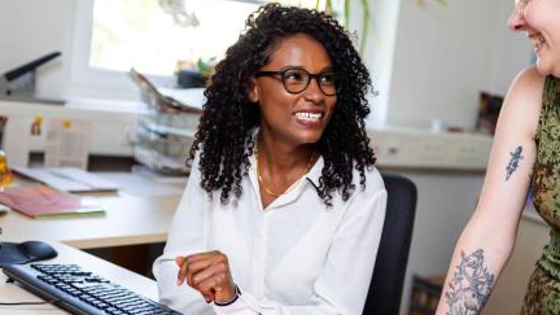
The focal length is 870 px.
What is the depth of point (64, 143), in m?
2.816
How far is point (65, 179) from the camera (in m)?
2.602
